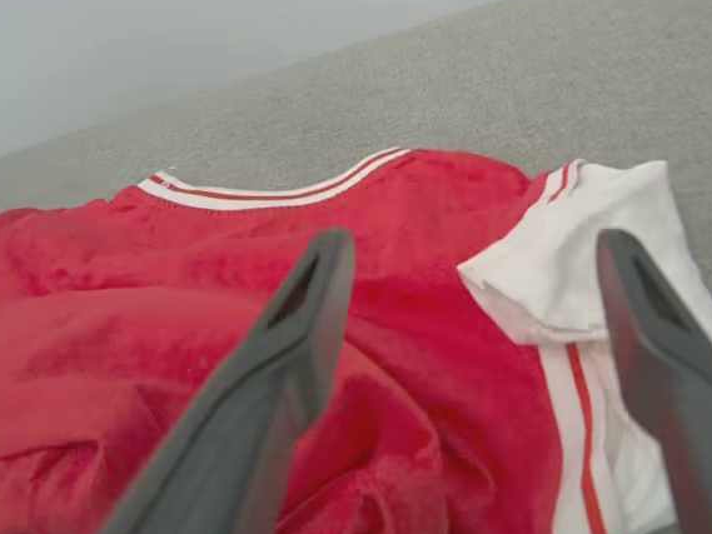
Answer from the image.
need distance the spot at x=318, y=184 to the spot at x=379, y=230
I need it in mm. 80 mm
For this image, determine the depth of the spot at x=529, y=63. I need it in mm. 327 mm
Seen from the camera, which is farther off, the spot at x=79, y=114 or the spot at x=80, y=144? the spot at x=79, y=114
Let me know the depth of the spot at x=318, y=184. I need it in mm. 304 mm
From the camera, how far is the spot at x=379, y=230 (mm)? 233 mm
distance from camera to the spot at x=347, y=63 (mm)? 413 mm
